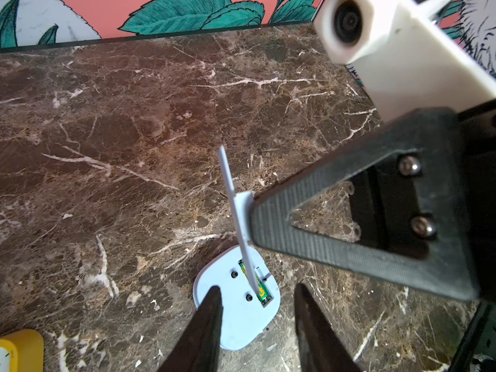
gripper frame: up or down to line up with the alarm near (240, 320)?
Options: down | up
down
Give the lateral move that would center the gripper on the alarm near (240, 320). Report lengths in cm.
left: 1.8 centimetres
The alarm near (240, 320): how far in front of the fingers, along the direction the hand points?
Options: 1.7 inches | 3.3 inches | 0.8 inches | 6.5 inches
3.3 inches
